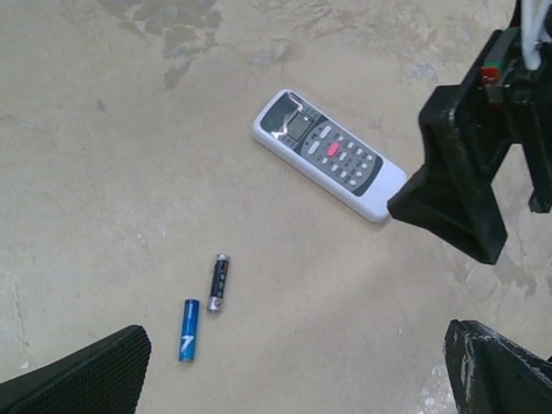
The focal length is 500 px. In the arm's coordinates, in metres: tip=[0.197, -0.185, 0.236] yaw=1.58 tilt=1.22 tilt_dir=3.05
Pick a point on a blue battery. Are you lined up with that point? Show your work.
Blue battery: pixel (190, 317)
Where the gripper would land, going straight down: (232, 390)
Offset right in the image ≈ -0.033 m
Offset up in the image ≈ 0.047 m
Image right, in the arm's axes = (cos(yaw), sin(yaw)) = (cos(1.58), sin(1.58)) = (-0.009, 1.000)
Image up, in the arm's axes = (-sin(yaw), cos(yaw)) = (-1.000, -0.009)
Move = offset right · image right + offset up · image up = -0.033 · (-0.009, 1.000) + 0.047 · (-1.000, -0.009) = (-0.047, -0.033) m
Target = tip + move = (0.197, -0.185) + (-0.047, -0.033) = (0.150, -0.218) m
Distance to move = √((-0.047)² + (-0.033)²) = 0.057 m
Lined up (within 0.02 m)? 0.057 ≥ 0.02, so no
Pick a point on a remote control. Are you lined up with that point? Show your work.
Remote control: pixel (296, 130)
Where the gripper would land, going straight down: (232, 390)
Offset right in the image ≈ 0.036 m
Offset up in the image ≈ 0.204 m
Image right, in the arm's axes = (cos(yaw), sin(yaw)) = (cos(1.58), sin(1.58)) = (-0.009, 1.000)
Image up, in the arm's axes = (-sin(yaw), cos(yaw)) = (-1.000, -0.009)
Move = offset right · image right + offset up · image up = 0.036 · (-0.009, 1.000) + 0.204 · (-1.000, -0.009) = (-0.204, 0.034) m
Target = tip + move = (0.197, -0.185) + (-0.204, 0.034) = (-0.007, -0.151) m
Distance to move = √((-0.204)² + 0.034²) = 0.207 m
Lined up (within 0.02 m)? 0.207 ≥ 0.02, so no
